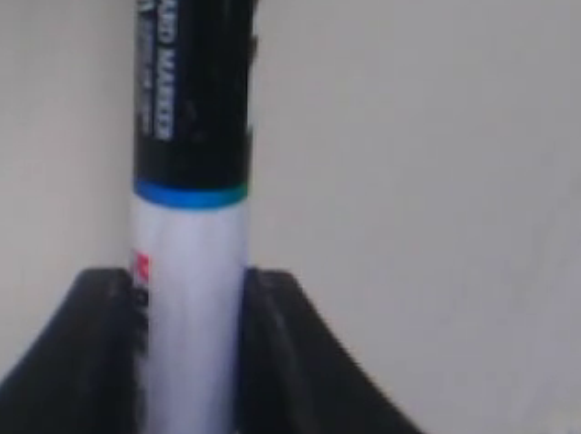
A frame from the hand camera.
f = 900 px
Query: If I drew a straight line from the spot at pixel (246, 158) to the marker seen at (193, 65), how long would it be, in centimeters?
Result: 1.5
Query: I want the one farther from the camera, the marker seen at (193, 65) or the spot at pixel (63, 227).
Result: spot at pixel (63, 227)
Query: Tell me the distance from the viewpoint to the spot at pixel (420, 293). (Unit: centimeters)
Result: 17.1
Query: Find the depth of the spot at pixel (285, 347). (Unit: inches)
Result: 3.8
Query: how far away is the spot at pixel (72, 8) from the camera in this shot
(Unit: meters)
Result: 0.128
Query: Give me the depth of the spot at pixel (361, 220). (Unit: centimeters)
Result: 15.9
